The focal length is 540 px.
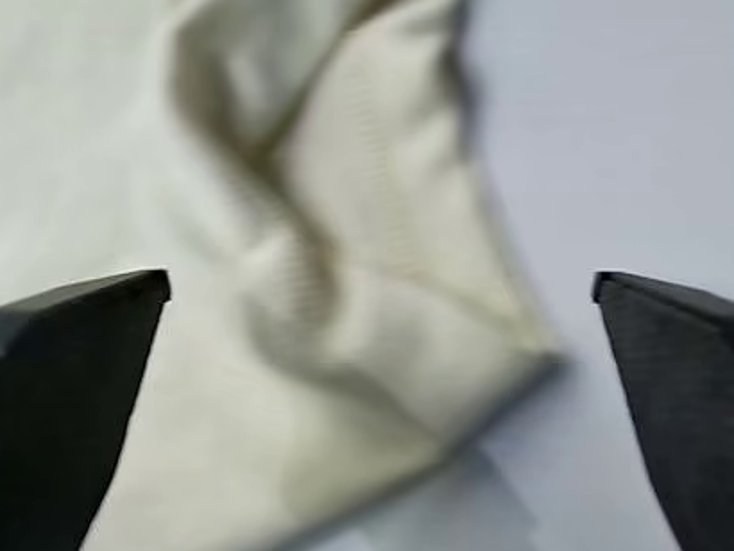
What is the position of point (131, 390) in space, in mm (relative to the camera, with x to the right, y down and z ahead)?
(-39, 19, 92)

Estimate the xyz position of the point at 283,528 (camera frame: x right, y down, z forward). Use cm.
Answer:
(-2.0, 6.2, 13.7)

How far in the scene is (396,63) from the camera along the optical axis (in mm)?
134

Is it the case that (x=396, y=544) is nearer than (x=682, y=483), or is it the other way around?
(x=682, y=483)

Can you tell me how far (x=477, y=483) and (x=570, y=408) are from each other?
27 mm

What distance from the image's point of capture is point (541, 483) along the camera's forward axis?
0.118 meters

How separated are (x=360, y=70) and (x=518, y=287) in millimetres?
68

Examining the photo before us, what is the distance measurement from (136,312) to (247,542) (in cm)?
7.8

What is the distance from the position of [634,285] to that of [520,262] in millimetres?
37

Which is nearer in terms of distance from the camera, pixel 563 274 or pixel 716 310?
pixel 716 310

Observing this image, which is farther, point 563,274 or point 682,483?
point 563,274

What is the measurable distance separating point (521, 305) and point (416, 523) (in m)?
0.056

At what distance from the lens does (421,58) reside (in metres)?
0.132

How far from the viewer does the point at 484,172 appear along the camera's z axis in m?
0.127

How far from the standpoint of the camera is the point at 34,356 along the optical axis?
0.068m

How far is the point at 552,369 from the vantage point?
11.8cm

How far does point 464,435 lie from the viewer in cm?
12.3

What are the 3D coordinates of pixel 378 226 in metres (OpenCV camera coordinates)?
(0.003, -0.012, 0.132)

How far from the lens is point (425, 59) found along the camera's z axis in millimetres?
131

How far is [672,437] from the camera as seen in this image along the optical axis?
74 millimetres
